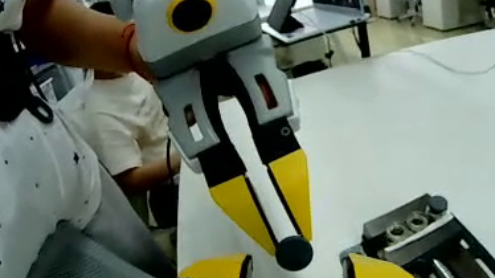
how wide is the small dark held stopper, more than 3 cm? No.
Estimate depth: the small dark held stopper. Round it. 12 cm.
